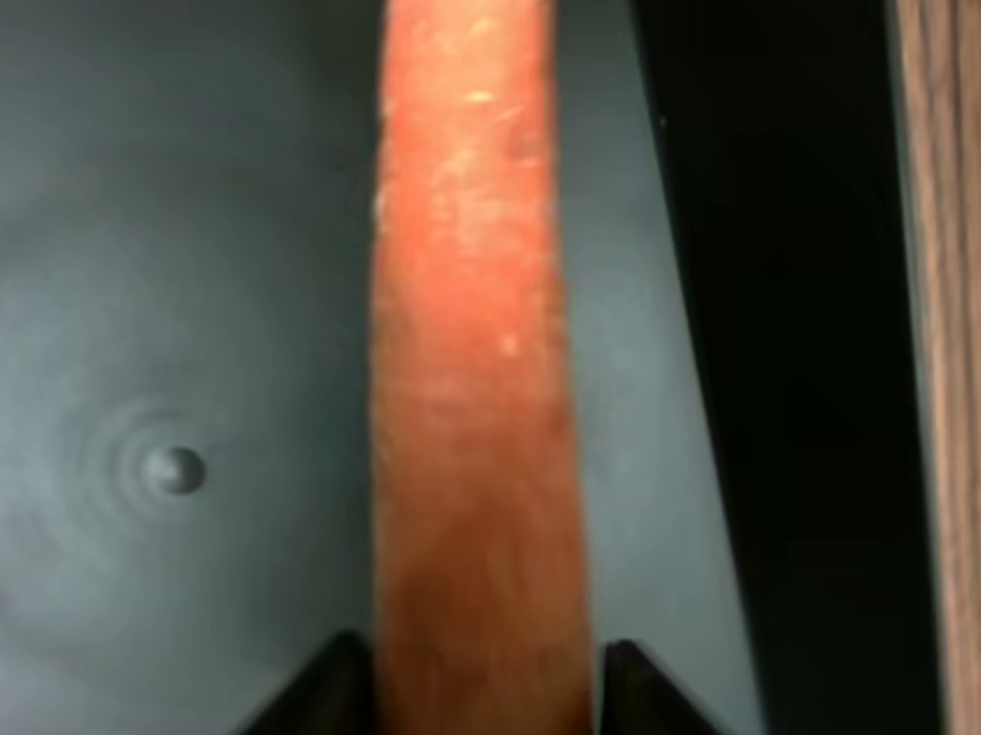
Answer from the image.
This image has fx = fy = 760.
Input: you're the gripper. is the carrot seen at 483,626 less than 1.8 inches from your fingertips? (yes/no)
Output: Yes
